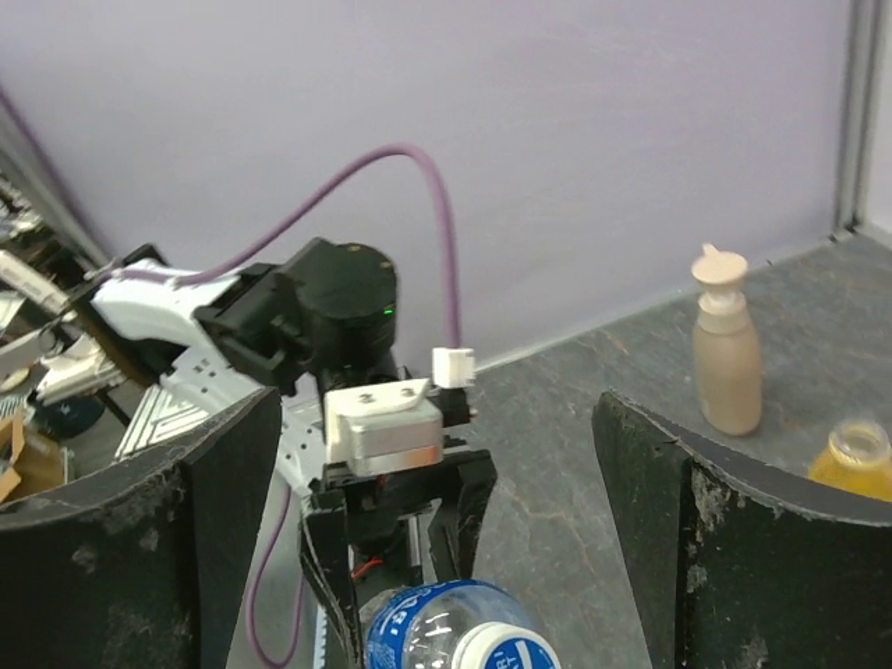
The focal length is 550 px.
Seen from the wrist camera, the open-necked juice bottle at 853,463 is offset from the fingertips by 10 inches to the right.
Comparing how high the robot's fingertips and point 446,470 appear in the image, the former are higher.
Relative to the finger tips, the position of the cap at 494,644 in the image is lower.
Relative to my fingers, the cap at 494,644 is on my right.
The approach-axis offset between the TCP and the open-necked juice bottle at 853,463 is 3 inches.
